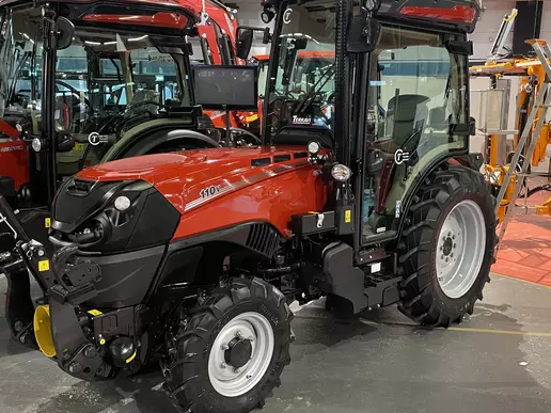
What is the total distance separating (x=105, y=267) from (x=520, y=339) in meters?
2.97

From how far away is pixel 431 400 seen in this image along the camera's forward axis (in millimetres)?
3294

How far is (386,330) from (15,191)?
9.89ft

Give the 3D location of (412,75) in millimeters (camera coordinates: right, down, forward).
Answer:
(892, -852, 3831)

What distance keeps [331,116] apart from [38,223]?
2.41m

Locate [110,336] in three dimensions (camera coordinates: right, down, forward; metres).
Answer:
(-0.80, 0.63, 2.92)

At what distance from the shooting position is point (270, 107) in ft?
12.5

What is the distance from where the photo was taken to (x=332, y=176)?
345 centimetres

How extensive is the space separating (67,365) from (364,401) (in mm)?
1586

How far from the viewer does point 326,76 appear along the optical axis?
139 inches

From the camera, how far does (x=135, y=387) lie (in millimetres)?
3467

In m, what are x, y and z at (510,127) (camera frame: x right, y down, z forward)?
(4.13, -1.39, 10.25)

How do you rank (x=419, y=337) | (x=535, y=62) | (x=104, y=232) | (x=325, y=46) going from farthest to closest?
(x=535, y=62), (x=419, y=337), (x=325, y=46), (x=104, y=232)

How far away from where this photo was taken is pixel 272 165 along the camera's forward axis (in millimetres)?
3376

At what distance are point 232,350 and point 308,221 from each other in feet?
2.80

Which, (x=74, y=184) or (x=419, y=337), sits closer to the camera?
(x=74, y=184)

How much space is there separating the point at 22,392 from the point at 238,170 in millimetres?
1797

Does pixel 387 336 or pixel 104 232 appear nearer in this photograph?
pixel 104 232

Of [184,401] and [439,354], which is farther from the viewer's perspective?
[439,354]

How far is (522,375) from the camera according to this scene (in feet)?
11.8

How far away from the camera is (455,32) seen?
13.2ft

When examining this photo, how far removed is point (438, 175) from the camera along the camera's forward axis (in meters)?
4.10

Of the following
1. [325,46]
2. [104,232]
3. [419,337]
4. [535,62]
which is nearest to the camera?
[104,232]
